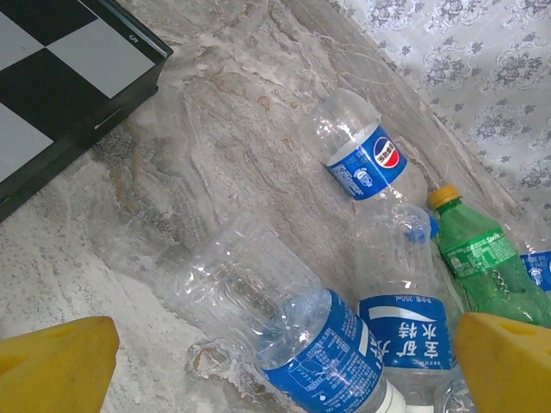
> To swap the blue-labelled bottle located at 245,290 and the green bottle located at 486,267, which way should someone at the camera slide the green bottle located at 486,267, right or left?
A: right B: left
B
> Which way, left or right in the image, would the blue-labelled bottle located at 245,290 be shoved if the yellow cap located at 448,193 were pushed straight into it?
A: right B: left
B
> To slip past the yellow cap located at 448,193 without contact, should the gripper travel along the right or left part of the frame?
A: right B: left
B
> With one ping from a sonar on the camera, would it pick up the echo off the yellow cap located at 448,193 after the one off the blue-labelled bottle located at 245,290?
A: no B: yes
B
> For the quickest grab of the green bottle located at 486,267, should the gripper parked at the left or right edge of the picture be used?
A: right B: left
A
